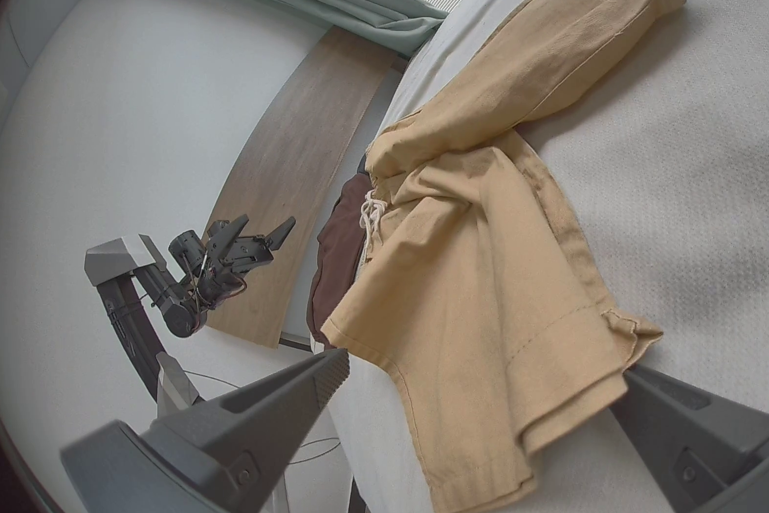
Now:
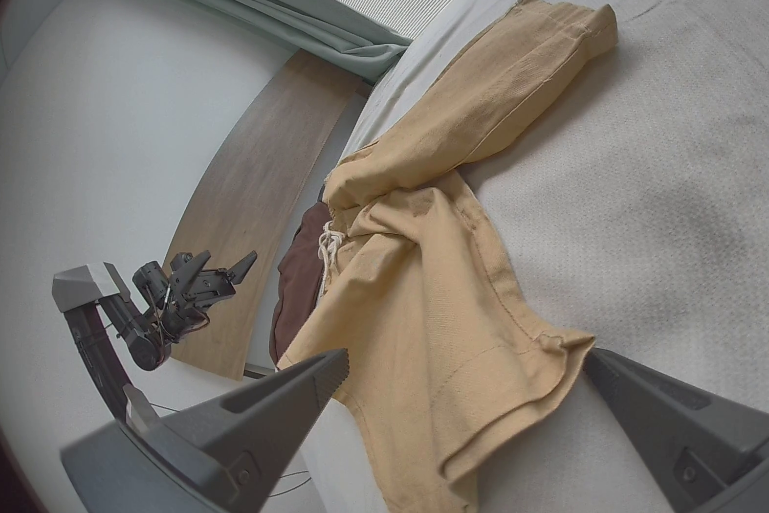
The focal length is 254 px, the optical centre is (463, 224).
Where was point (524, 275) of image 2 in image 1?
[597, 233]
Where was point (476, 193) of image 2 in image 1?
[539, 152]
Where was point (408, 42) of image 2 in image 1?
[444, 15]
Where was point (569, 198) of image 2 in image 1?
[647, 154]
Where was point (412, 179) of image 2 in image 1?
[467, 139]
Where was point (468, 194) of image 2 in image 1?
[529, 154]
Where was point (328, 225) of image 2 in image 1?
[370, 194]
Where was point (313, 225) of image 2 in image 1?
[353, 195]
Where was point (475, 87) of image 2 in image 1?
[531, 47]
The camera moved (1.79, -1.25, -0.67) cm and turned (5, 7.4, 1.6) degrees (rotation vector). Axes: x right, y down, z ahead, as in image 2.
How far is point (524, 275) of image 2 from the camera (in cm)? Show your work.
Same point in image 1: (597, 233)
Lens distortion: too large to triangulate
Depth: about 12.1 cm
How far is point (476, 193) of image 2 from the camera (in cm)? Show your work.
Same point in image 1: (539, 152)
Lens distortion: small
Without the rotation = (539, 152) rotated by (-5, -7.4, -1.6) degrees = (502, 176)
Parallax in x = 502 - 476 = 26 px
Pixels from centre = 502 - 463 = 39 px
Depth = (focal length * move right - pixels from centre * move ahead) / parallax = (254 * 1.79 - 39 * (-0.67)) / 26 = (454.66 - (-26.13)) / 26 = 480.79 / 26 = 18.5 cm
